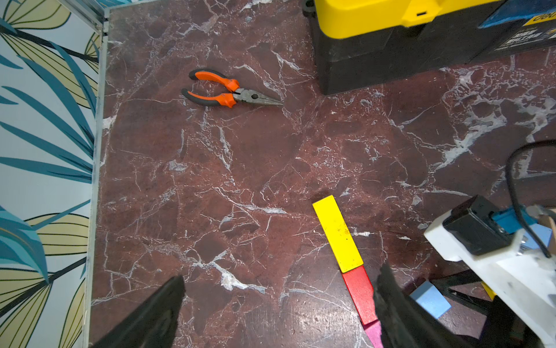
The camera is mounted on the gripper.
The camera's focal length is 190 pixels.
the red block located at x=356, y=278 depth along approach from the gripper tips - 101 mm.
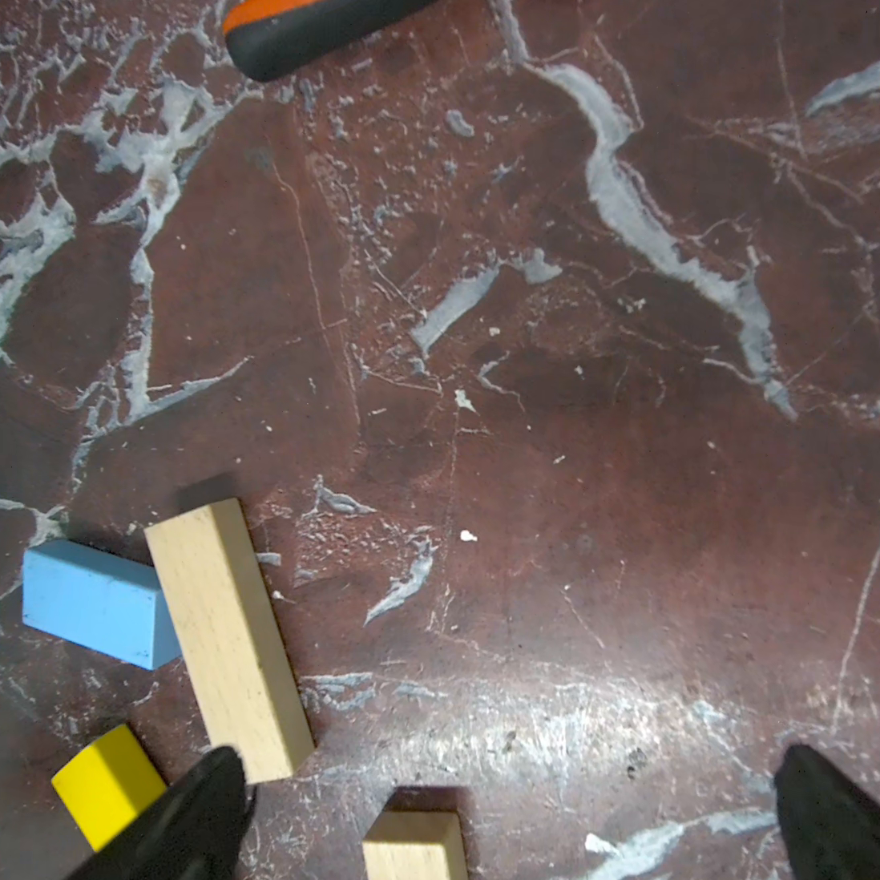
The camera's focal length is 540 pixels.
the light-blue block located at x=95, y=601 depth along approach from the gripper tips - 89 mm.
